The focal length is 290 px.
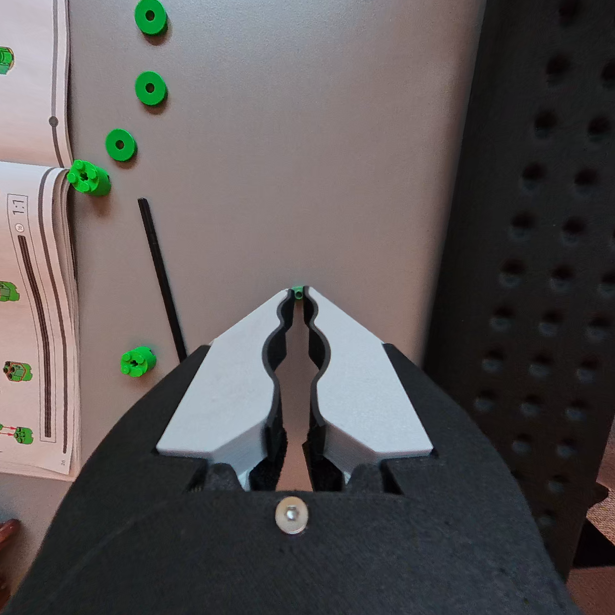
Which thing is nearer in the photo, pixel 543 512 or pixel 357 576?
pixel 357 576

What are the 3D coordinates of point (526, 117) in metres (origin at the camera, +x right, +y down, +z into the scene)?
(0.097, -0.084, 0.133)

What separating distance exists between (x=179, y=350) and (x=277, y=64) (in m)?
0.163

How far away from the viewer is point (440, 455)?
0.206 feet

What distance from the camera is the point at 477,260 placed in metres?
0.142

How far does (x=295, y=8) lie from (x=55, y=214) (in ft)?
0.532

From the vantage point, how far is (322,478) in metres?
0.175

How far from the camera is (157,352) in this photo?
17.0 centimetres

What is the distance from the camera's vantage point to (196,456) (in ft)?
0.203

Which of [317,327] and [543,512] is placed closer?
[317,327]

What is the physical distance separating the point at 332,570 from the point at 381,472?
0.073 feet

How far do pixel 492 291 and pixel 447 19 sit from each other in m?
0.136

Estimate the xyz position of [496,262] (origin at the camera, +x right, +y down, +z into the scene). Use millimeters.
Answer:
(91, -21, 141)

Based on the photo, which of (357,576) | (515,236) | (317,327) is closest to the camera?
(357,576)

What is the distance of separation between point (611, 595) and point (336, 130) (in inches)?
19.60

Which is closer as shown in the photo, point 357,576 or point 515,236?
point 357,576

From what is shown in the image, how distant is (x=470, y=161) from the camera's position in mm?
143

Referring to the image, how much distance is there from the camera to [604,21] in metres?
0.128

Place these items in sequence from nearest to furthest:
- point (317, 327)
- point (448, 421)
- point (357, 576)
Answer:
point (357, 576) → point (448, 421) → point (317, 327)

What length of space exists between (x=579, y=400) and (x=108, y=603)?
20.1 cm

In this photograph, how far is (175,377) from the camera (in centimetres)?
8.2

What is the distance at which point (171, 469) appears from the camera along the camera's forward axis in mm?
59

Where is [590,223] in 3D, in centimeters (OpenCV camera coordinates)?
(13.2, -3.8, 13.8)
